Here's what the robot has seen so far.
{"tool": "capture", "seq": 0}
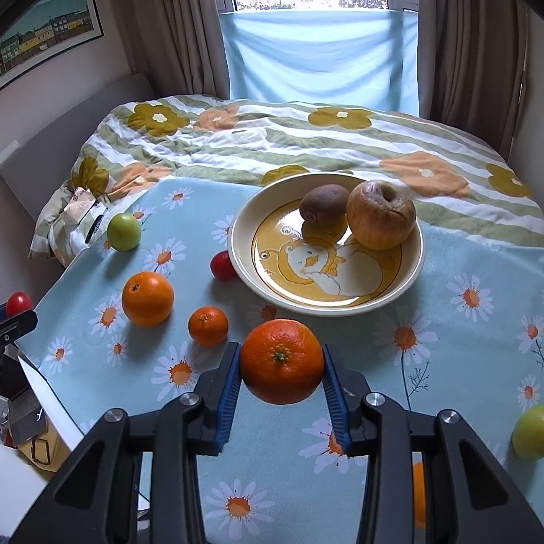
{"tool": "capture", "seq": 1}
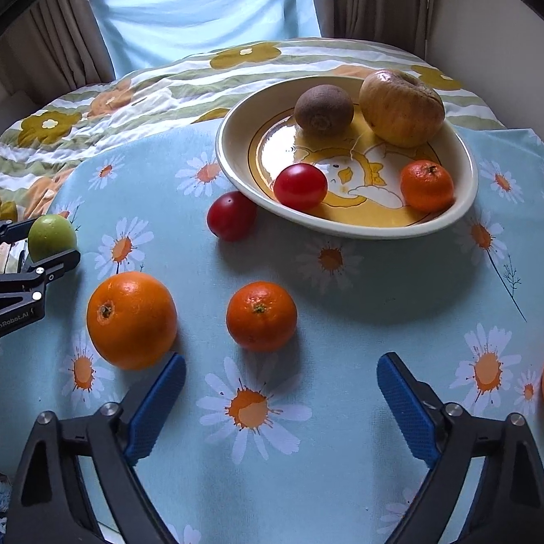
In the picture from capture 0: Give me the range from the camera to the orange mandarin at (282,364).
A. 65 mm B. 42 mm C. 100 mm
C
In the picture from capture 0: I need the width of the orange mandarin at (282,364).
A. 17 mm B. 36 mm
B
